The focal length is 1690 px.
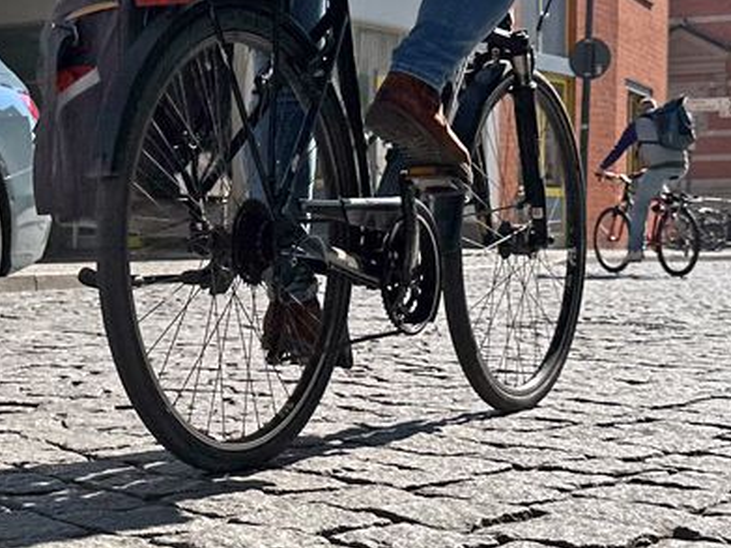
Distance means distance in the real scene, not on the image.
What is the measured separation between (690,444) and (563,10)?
25.0m

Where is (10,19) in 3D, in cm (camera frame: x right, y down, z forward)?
(-392, -280, 1901)

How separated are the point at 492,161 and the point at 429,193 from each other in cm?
66

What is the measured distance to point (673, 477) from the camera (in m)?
4.13

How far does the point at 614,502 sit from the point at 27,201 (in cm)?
512

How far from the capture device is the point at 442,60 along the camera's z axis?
432 centimetres

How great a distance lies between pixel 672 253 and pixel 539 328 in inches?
495

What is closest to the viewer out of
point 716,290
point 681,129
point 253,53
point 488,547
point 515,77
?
point 488,547

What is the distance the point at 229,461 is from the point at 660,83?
31468mm

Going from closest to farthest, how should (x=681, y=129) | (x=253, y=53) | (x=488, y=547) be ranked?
(x=488, y=547), (x=253, y=53), (x=681, y=129)

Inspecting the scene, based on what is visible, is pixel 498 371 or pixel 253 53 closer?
pixel 253 53

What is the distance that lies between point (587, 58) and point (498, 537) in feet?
63.5

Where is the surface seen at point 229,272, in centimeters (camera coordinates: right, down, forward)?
(-32, 0, 400)

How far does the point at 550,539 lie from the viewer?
3.36 metres

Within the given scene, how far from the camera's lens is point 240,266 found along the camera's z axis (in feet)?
13.1

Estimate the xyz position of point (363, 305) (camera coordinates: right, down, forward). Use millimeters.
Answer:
(-7, 125, 6646)

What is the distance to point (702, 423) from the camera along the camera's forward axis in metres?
5.18

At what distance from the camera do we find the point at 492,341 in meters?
5.27

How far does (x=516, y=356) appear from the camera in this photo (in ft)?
18.0

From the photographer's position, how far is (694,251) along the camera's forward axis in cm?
1805

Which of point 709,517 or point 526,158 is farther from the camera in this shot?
point 526,158

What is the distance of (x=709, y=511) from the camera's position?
366 cm

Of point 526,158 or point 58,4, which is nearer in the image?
point 58,4
